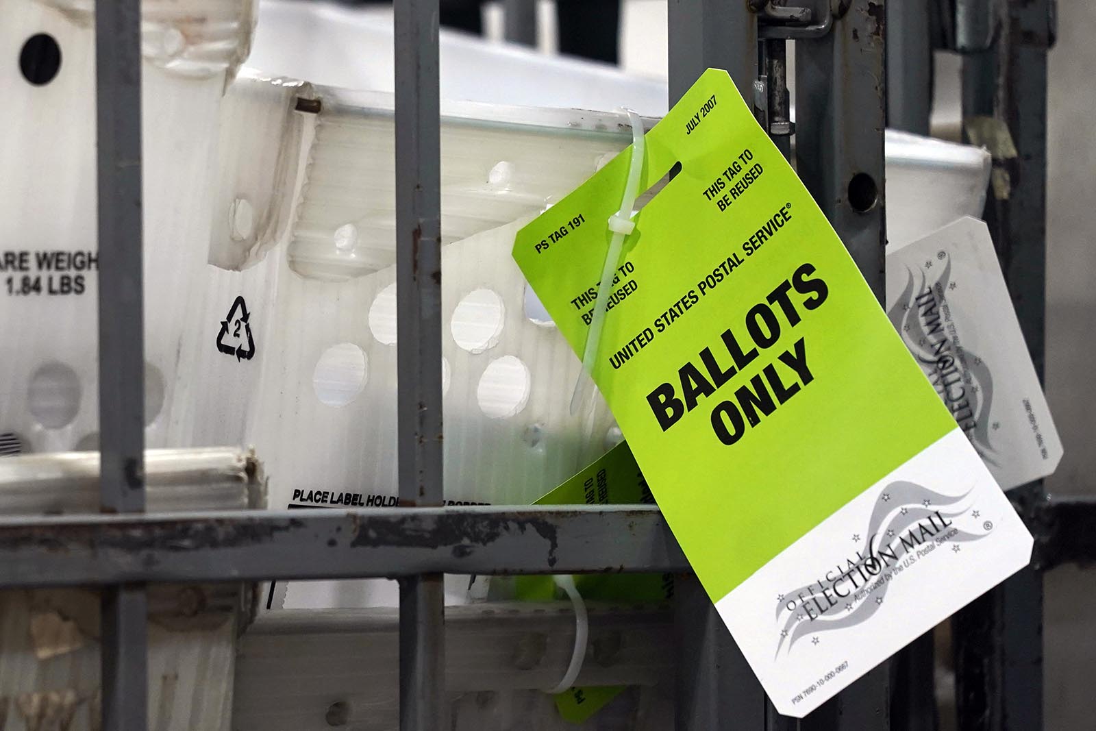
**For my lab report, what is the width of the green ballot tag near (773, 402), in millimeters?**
about 92mm

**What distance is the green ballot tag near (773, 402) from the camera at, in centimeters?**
about 51cm

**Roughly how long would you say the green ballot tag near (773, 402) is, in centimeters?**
about 18cm

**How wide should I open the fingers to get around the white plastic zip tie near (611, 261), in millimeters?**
about 4mm

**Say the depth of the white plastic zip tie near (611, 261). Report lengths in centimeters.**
about 52cm

